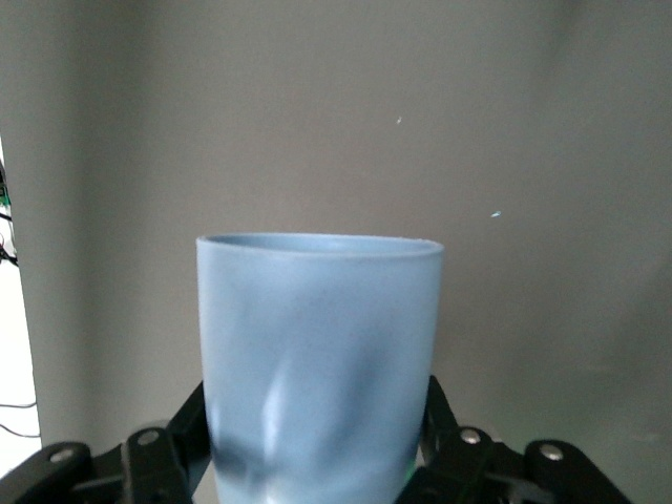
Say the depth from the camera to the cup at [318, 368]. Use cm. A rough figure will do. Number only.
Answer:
10
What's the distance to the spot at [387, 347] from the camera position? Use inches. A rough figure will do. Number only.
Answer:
4
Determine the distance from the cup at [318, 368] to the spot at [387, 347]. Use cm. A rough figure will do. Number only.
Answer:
2
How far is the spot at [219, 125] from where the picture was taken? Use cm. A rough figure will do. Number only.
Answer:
49
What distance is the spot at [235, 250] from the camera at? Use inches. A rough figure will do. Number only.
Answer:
4
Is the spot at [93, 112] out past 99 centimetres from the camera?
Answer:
no
